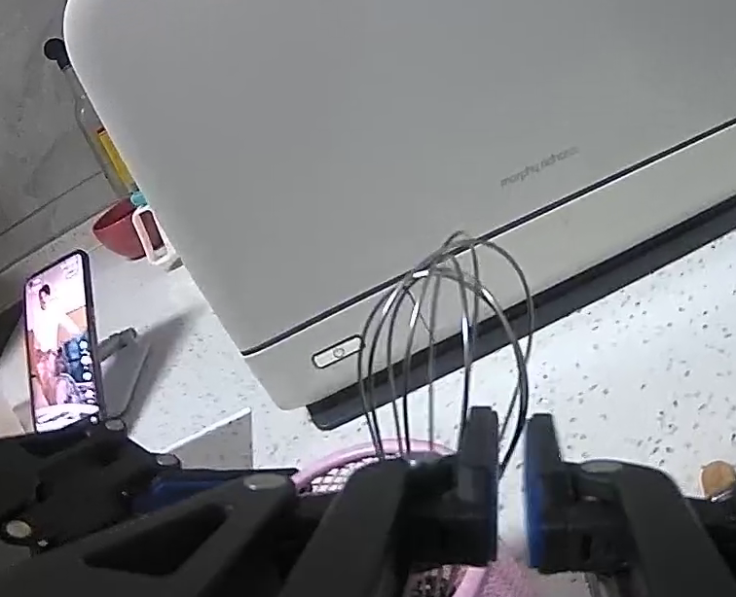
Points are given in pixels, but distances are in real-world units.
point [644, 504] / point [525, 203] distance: 31 cm
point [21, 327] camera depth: 90 cm
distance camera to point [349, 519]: 9 cm
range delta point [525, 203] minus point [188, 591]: 31 cm
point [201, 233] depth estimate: 36 cm
